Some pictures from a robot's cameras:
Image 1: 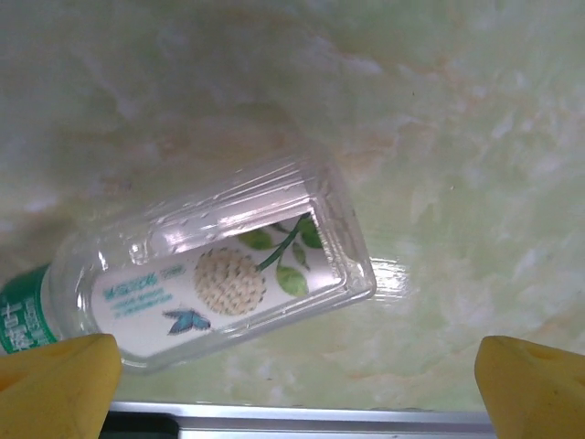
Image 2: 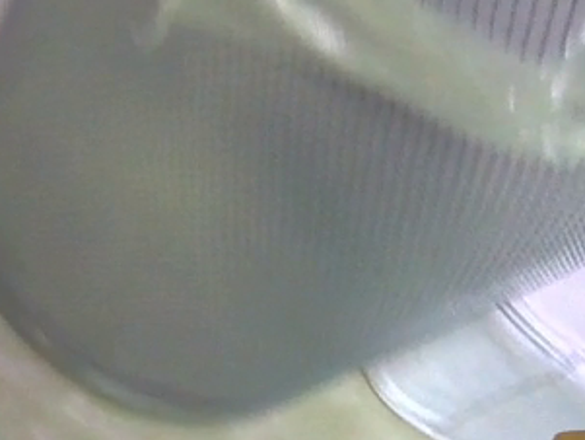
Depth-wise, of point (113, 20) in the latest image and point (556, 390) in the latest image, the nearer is point (113, 20) in the latest image.
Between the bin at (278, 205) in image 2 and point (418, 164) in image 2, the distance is 4 centimeters.
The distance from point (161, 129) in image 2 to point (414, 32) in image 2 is 9 centimeters.
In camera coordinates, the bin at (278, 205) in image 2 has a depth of 20 centimeters.
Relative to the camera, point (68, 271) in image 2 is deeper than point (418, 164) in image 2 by 7 centimeters.
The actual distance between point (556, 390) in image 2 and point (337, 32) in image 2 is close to 26 centimeters.
